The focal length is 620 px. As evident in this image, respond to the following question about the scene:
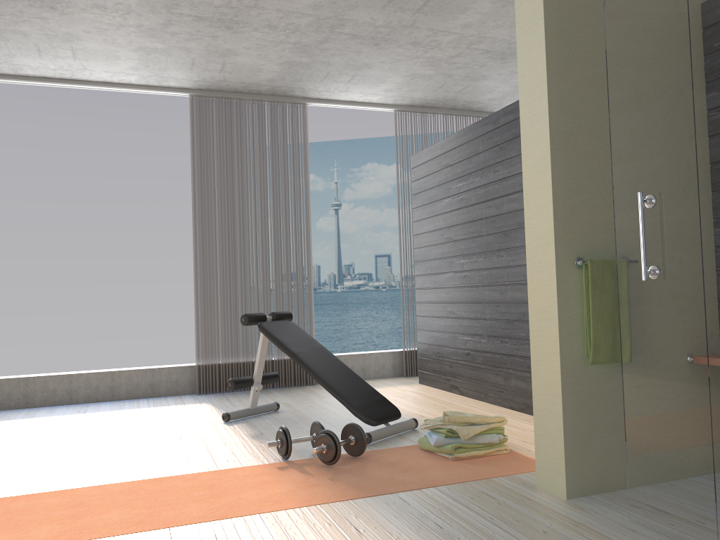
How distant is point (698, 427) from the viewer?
6.38 ft

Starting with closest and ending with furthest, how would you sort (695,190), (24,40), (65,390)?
(695,190) < (24,40) < (65,390)

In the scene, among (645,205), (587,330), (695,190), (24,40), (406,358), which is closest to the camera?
(695,190)

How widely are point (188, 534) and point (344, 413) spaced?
226 cm

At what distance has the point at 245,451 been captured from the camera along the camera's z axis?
3.49 metres

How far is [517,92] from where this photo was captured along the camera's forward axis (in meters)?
6.08

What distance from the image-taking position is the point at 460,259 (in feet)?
16.6

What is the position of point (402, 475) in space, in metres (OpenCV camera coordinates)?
(0.20, 0.96, 2.91)

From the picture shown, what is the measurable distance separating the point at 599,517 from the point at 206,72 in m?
4.49

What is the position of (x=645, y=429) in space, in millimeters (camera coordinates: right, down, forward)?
(984, 548, 2146)

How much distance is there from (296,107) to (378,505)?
438 cm

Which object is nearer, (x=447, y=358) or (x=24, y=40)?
(x=24, y=40)

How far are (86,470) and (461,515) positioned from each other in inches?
78.0

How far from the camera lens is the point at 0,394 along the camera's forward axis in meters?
5.13

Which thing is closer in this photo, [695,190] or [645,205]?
[695,190]

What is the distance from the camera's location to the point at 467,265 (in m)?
4.94

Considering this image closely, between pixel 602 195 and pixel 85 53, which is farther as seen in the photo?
pixel 85 53

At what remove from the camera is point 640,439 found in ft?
7.12

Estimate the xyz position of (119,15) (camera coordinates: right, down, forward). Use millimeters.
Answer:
(-1599, -1697, 4152)

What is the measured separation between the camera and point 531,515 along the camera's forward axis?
7.69 feet

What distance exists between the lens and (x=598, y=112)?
2658 millimetres

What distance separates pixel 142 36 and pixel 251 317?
2185mm

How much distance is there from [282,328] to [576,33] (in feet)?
8.58
